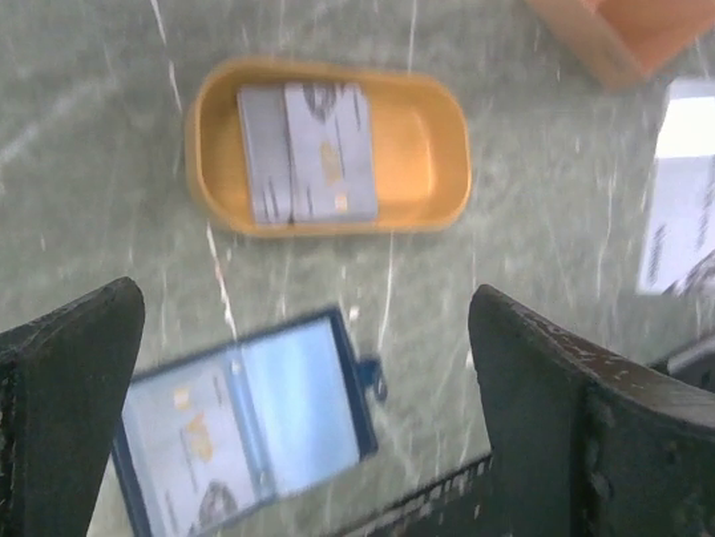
The tray at column 421, row 145 — how wide is it in reality? No need to be exact.
=> 107 mm
From where this photo was taken, how far away is the tray at column 421, row 145? No need to be exact.
=> Close to 424 mm.
